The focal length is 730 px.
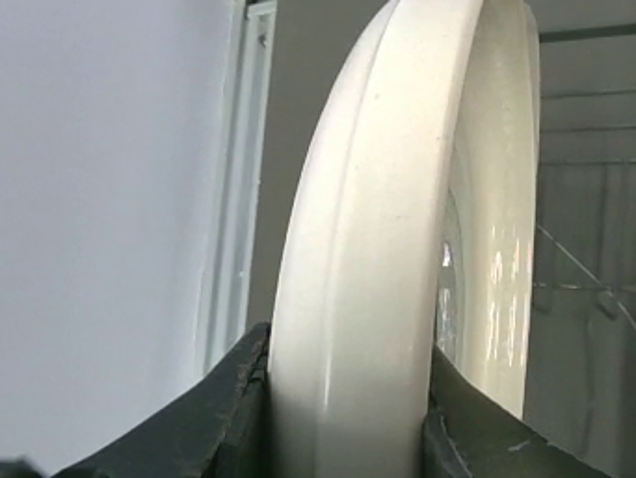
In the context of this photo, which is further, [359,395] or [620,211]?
[620,211]

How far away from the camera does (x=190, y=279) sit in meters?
0.532

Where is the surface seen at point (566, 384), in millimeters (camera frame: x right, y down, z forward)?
(121, 71, 352)

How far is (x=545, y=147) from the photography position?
0.385 m

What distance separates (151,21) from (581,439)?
1.260ft

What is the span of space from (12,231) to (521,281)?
0.955ft

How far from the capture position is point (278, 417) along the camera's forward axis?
0.334ft

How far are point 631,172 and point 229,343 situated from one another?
0.272 m

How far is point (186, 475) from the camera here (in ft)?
0.247

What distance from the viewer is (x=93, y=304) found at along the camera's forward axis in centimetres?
45.9

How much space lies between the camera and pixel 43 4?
1.414 feet

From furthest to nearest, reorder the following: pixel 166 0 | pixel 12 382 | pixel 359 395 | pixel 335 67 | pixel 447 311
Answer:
1. pixel 166 0
2. pixel 335 67
3. pixel 12 382
4. pixel 447 311
5. pixel 359 395

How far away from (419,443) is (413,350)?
0.038 feet

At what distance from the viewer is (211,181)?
54.6 cm

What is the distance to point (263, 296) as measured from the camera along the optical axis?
0.455 meters

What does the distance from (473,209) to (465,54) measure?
0.125 meters

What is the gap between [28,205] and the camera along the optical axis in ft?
1.376

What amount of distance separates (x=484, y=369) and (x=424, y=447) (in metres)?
0.162

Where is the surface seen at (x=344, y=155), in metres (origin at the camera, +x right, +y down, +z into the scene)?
(0.004, -0.012, 0.107)

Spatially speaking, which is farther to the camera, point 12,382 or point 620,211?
point 12,382

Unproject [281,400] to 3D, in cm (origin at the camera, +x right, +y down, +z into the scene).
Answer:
(-0.5, 2.3, 10.1)

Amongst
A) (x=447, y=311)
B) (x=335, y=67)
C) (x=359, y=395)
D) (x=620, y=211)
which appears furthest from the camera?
(x=335, y=67)

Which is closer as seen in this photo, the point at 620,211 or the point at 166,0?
the point at 620,211
